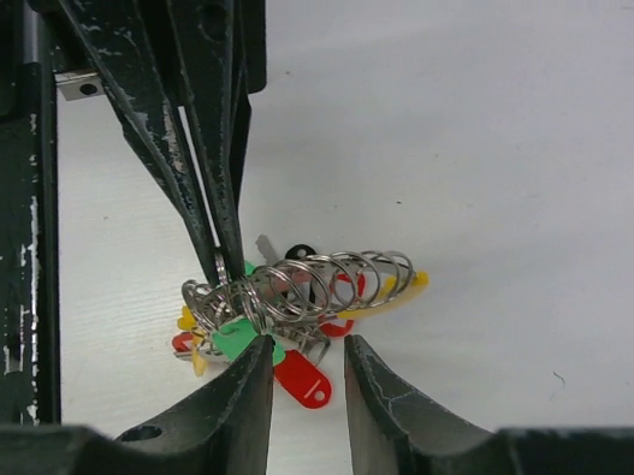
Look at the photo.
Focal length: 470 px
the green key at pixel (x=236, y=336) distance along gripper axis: 2 centimeters
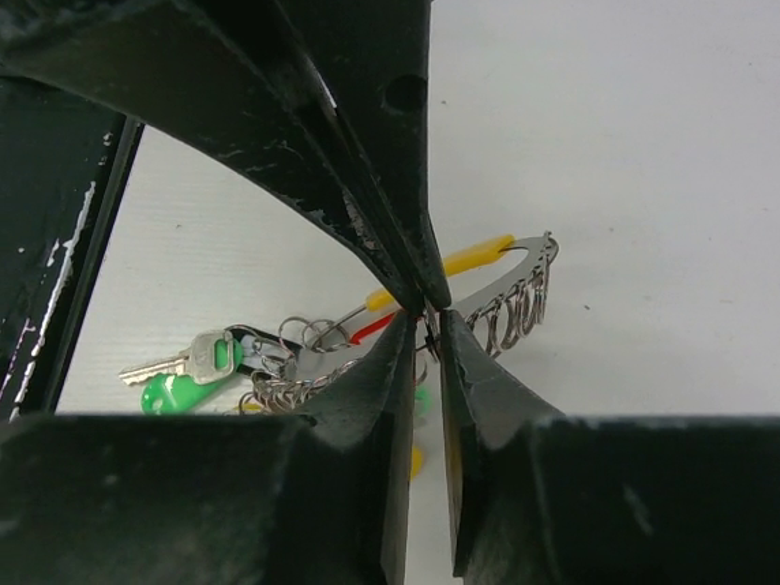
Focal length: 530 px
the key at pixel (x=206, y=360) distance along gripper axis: 4 centimeters
